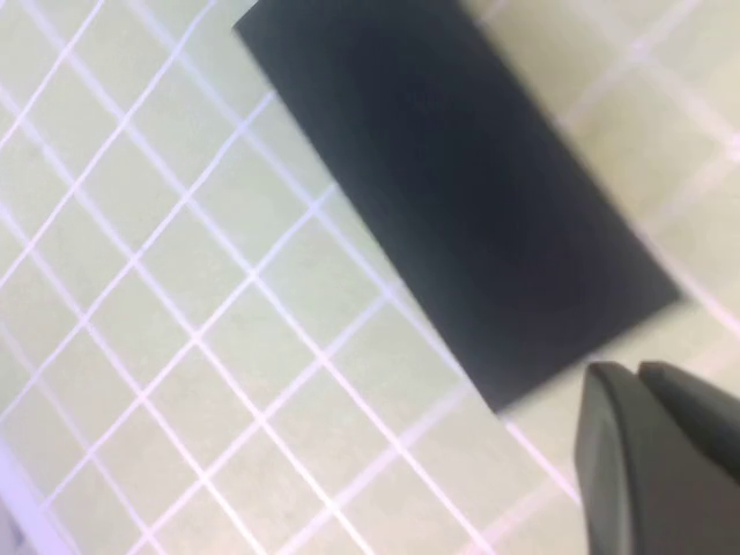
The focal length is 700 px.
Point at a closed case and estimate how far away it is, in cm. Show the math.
Position in the image: (463, 197)
Edge pixels: (364, 221), (536, 104)
Apparent span = √((536 − 364)² + (221 − 104)²) = 208 px
Physical span ≈ 6.7 cm
Distance = focal length × physical span / apparent span = 700 × 6.7 / 208 = 22.5 cm
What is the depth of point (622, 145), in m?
0.244
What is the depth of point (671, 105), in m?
0.237
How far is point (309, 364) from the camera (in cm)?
29.2
